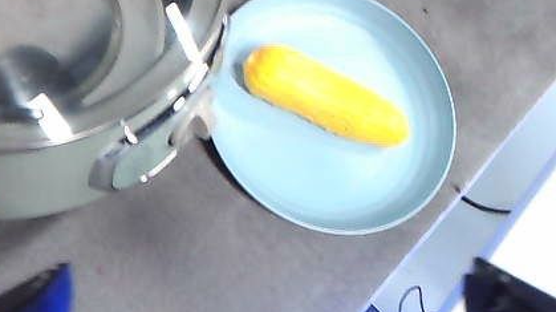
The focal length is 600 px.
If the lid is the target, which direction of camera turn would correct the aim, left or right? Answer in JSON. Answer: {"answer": "left"}
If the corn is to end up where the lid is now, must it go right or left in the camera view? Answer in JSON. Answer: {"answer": "left"}
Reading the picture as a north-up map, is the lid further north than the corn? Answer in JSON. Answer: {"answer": "yes"}
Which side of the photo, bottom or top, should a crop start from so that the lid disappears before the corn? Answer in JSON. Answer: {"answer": "top"}
